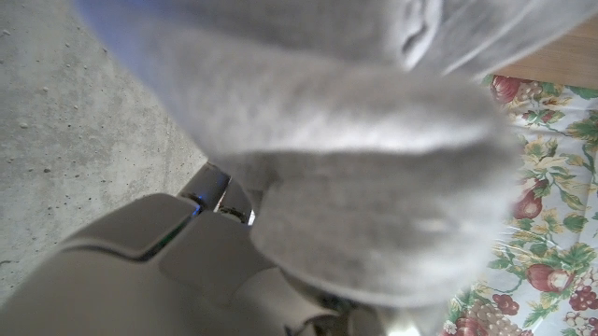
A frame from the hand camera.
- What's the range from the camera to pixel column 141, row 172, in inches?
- roughly 15.3in
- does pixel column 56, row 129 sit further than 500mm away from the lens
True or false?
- false
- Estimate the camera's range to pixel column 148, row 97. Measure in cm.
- roughly 37.3cm
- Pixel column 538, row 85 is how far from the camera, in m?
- roughly 0.446m
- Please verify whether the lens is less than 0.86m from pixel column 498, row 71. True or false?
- true
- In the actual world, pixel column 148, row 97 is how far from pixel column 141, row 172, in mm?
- roughly 128mm
